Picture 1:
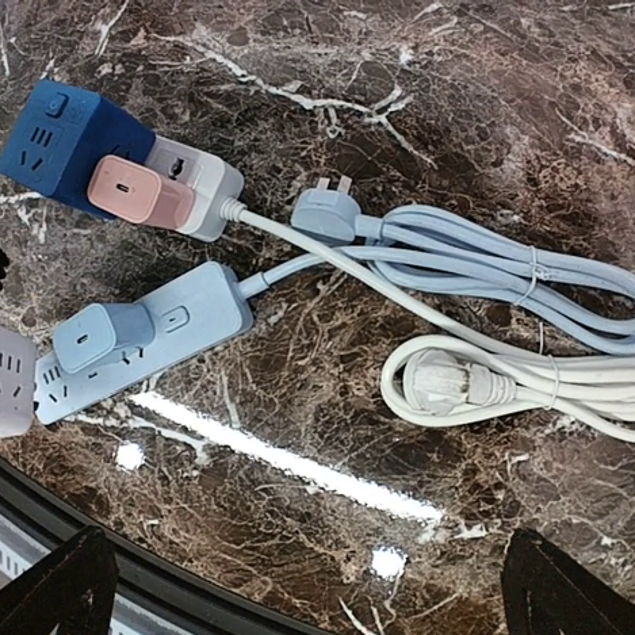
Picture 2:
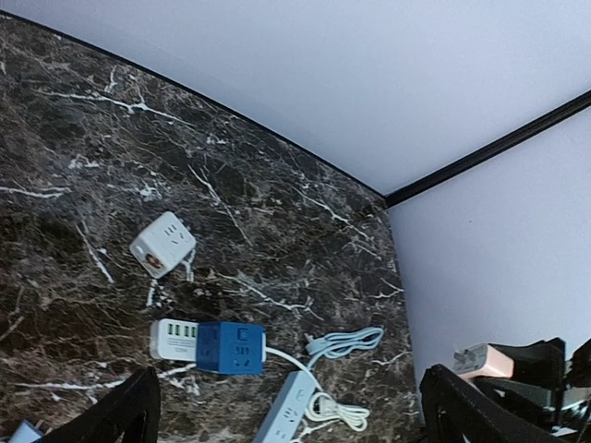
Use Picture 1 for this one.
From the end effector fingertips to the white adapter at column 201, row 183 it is 213 mm.
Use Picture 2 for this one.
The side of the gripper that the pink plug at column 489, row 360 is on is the right.
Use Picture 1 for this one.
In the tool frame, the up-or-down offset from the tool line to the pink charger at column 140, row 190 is 57 mm up.
